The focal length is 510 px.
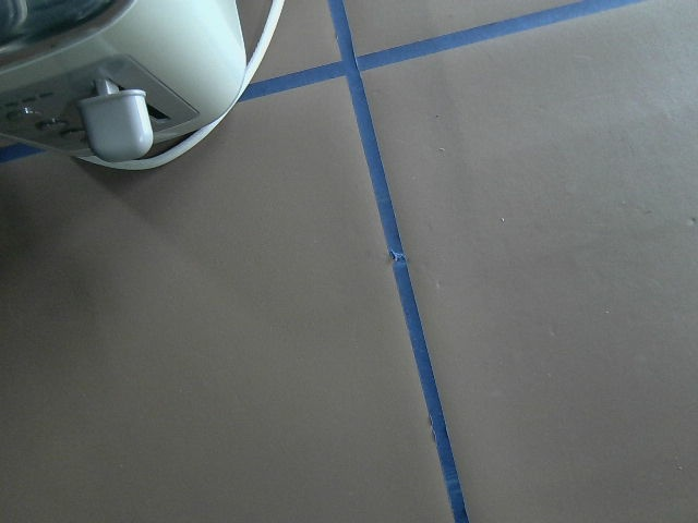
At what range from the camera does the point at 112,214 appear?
34.9 centimetres

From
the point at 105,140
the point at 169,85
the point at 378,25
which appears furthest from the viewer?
the point at 378,25

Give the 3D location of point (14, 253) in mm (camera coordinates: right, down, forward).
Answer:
(-232, -8, 350)

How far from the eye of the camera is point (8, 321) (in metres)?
0.35

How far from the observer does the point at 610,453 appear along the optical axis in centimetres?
36.2

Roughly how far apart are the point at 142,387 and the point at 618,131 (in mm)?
376

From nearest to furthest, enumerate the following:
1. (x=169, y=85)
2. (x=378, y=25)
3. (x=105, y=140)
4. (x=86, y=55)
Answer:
1. (x=86, y=55)
2. (x=105, y=140)
3. (x=169, y=85)
4. (x=378, y=25)

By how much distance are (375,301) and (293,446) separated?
11.8cm

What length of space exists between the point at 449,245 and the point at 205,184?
174 millimetres

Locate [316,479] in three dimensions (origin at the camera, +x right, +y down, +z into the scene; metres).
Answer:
(-0.023, 0.154, 0.361)

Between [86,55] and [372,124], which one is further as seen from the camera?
[372,124]

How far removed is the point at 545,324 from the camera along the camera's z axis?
0.36 meters

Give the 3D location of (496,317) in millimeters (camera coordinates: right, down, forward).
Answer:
(103, 37, 356)

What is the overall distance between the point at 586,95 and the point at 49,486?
46.6 cm

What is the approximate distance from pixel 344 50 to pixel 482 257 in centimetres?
17.1

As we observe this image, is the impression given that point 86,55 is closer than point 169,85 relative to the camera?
Yes

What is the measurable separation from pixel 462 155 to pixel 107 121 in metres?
0.23

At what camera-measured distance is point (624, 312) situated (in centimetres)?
35.6

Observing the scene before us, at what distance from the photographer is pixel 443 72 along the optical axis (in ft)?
1.13

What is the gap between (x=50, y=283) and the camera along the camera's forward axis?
1.154ft

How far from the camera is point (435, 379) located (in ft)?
1.17

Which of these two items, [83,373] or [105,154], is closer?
[105,154]

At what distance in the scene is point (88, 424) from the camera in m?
0.36
